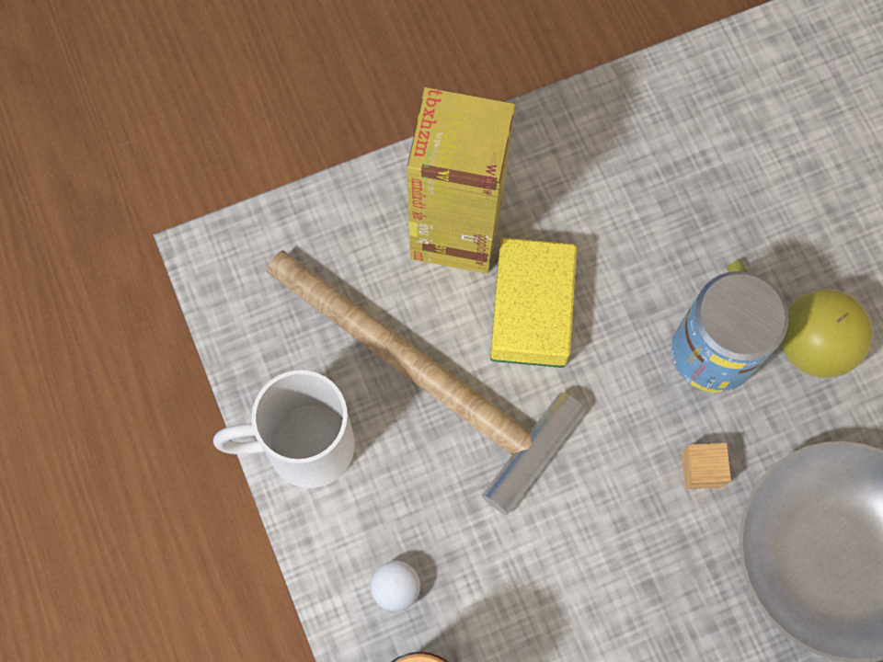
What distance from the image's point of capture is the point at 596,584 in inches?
41.73

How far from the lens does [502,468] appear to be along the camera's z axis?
3.509 feet

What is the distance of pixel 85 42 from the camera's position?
203.3 cm

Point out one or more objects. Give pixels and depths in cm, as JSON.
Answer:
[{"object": "box", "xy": [457, 178], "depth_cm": 95.5}, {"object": "block", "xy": [705, 466], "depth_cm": 105.8}]

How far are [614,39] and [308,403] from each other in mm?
1154

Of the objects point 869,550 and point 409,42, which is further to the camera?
point 409,42

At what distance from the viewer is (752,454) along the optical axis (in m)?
1.093

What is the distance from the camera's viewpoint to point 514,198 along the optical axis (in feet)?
3.804

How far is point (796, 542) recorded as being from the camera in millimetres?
1068

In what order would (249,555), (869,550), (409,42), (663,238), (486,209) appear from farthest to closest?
1. (409,42)
2. (249,555)
3. (663,238)
4. (869,550)
5. (486,209)

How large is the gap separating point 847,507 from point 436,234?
410 mm

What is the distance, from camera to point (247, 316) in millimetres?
1124

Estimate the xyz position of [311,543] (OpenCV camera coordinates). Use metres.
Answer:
(-0.107, 0.176, 1.067)

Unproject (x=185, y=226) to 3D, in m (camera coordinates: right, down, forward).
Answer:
(-0.228, -0.093, 1.148)

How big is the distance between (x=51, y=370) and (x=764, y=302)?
1192mm

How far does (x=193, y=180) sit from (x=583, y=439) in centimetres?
105.3

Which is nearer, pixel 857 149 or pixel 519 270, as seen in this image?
pixel 519 270

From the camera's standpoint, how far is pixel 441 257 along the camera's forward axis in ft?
3.680
